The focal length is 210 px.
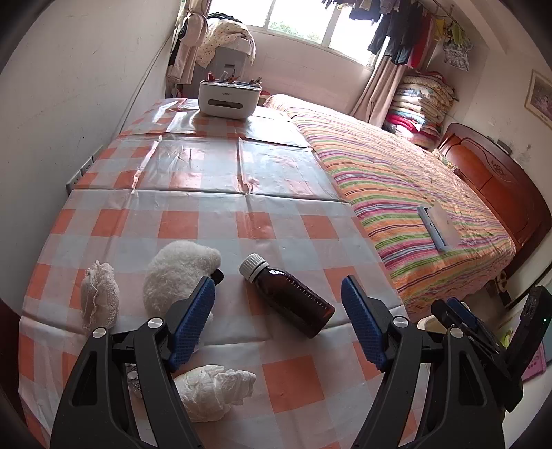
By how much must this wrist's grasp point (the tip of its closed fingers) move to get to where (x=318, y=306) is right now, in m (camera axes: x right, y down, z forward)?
(0.043, 0.046, 0.073)

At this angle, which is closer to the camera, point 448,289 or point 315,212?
point 315,212

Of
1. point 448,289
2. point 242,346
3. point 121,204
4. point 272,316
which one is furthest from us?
point 448,289

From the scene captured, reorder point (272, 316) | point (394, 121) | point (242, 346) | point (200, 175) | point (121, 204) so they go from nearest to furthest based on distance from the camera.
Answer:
point (242, 346) < point (272, 316) < point (121, 204) < point (200, 175) < point (394, 121)

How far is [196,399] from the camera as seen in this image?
0.116m

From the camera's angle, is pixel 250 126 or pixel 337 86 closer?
pixel 250 126

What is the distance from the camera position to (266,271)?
0.228 meters

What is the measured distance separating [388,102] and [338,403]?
3010mm

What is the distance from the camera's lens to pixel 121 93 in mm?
574

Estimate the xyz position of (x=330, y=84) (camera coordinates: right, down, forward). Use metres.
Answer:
(0.689, -1.839, 2.238)

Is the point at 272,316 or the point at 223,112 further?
the point at 223,112

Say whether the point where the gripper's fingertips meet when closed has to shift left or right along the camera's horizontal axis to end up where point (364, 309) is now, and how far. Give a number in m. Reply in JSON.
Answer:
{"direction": "right", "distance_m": 0.043}

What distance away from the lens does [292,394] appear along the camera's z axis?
0.538 ft

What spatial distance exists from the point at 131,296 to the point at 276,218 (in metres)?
0.244

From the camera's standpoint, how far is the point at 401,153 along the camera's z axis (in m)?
1.037

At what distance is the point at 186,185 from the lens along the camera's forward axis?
0.344 m

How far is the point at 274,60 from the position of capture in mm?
1936

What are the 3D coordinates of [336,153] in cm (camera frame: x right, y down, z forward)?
(19.5, -24.2, 65.3)

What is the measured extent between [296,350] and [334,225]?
0.233 meters

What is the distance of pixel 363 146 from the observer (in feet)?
2.621

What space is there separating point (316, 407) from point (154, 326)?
0.190m

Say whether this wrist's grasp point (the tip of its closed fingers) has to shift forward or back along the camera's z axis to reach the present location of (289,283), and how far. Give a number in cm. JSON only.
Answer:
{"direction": "forward", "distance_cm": 8.8}

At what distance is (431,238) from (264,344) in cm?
48.4

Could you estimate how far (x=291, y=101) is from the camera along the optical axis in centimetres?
114.2

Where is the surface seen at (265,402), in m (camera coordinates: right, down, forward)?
(-0.011, 0.168, 0.153)

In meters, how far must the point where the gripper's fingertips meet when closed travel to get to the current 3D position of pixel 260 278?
0.099

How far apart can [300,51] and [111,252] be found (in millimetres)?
2745
